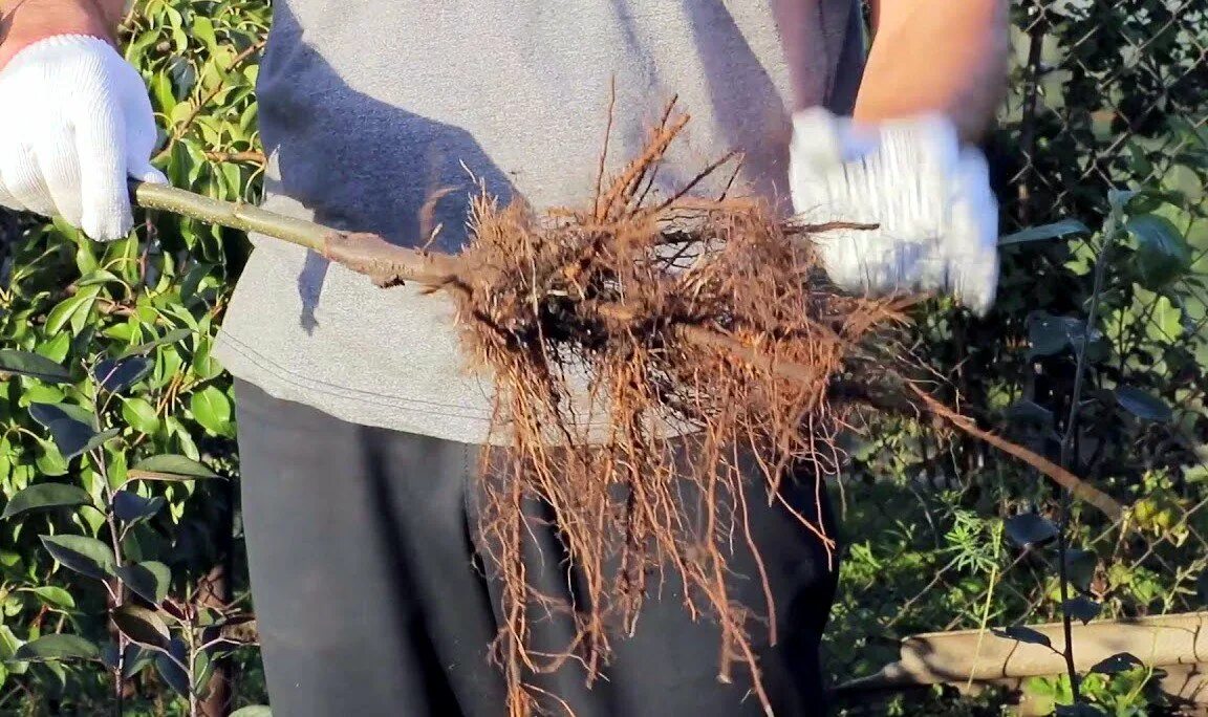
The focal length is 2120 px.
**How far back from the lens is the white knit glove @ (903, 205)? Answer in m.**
1.190 m

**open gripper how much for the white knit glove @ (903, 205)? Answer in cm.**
11.1 cm

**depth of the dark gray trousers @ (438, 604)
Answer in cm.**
135.1 cm

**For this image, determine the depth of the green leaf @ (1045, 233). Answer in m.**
1.534 m

